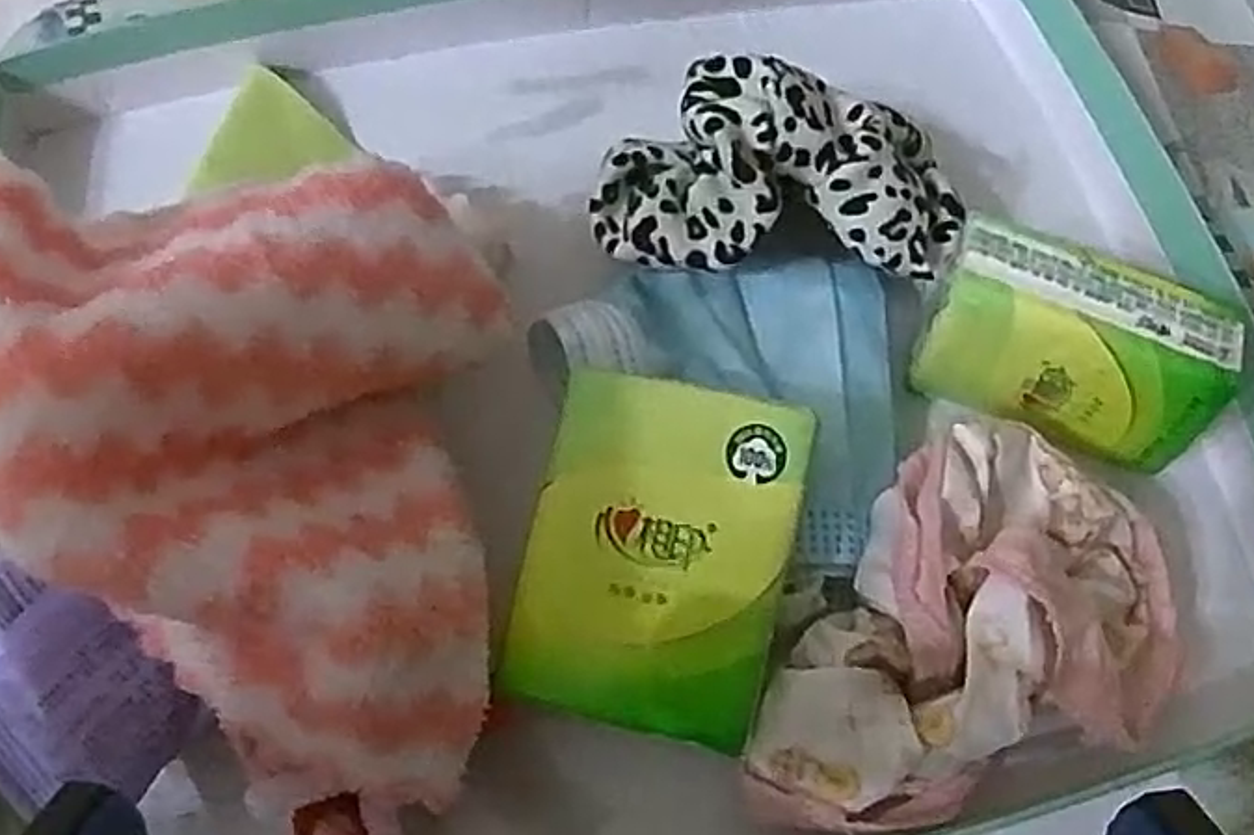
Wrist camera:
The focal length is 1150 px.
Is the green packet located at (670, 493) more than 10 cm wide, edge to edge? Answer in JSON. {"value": false}
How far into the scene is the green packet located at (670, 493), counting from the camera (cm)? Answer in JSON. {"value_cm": 20.4}
